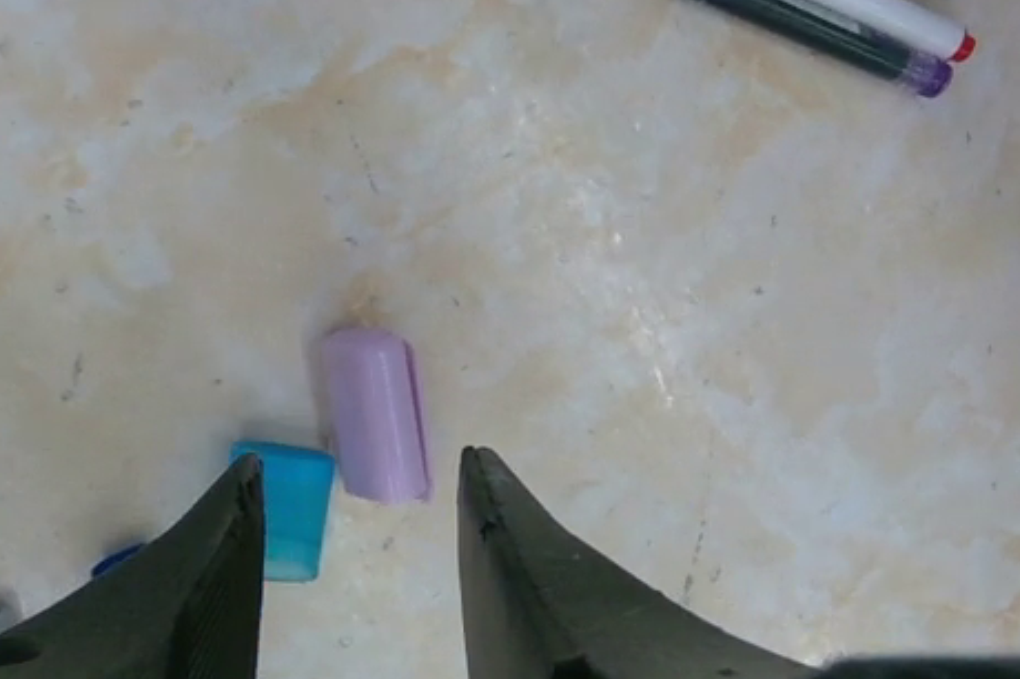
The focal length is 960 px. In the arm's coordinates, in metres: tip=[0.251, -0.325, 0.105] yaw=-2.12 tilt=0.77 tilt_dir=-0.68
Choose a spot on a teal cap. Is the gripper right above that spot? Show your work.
Teal cap: pixel (287, 504)
Going straight down, the gripper lands at: (323, 393)
Error right in the picture ≈ -0.009 m
Error up in the picture ≈ -0.026 m
Picture right, in the arm's axes = (cos(yaw), sin(yaw)) = (cos(-2.12), sin(-2.12)) = (-0.522, -0.853)
Picture up, in the arm's axes = (-sin(yaw), cos(yaw)) = (0.853, -0.522)
Move = error right × picture right + error up × picture up = -0.009 × (-0.522, -0.853) + (-0.026) × (0.853, -0.522) = (-0.017, 0.021) m
New position = tip + move = (0.251, -0.325) + (-0.017, 0.021) = (0.234, -0.304) m
Length of the move = √((-0.017)² + 0.021²) = 0.027 m
Lined up (within 0.02 m)? 0.027 ≥ 0.02, so no
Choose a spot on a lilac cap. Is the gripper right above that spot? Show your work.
Lilac cap: pixel (373, 411)
Going straight down, the gripper lands at: (323, 393)
Error right in the picture ≈ 0.011 m
Error up in the picture ≈ -0.003 m
Picture right, in the arm's axes = (cos(yaw), sin(yaw)) = (cos(-2.12), sin(-2.12)) = (-0.522, -0.853)
Picture up, in the arm's axes = (-sin(yaw), cos(yaw)) = (0.853, -0.522)
Move = error right × picture right + error up × picture up = 0.011 × (-0.522, -0.853) + (-0.003) × (0.853, -0.522) = (-0.008, -0.008) m
New position = tip + move = (0.251, -0.325) + (-0.008, -0.008) = (0.243, -0.333) m
Length of the move = √((-0.008)² + (-0.008)²) = 0.011 m
Lined up (within 0.02 m)? 0.011 < 0.02, so yes
